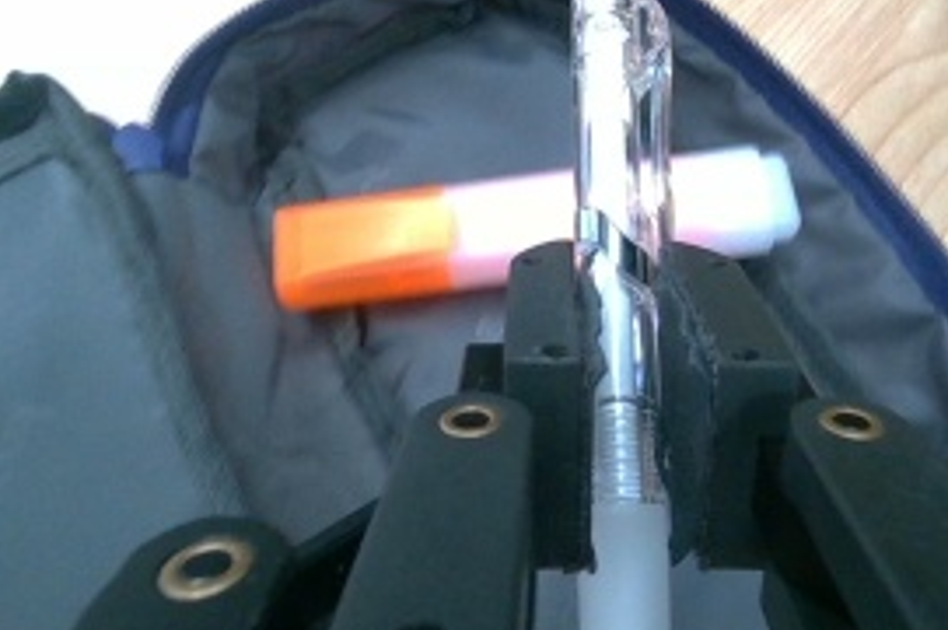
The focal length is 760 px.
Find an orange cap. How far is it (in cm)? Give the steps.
Position in the image: (362, 246)
Opposite edges: (275, 260), (452, 238)
Span in the image = √((452 − 275)² + (260 − 238)²) = 178 px
Physical span ≈ 4.0 cm
Distance = focal length × physical span / span in the image = 760 × 4.0 / 178 = 17.1 cm
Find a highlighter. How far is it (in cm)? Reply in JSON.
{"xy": [425, 239], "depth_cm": 17.2}
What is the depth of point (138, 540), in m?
0.137
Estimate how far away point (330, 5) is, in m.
0.190
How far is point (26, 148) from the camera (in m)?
0.163
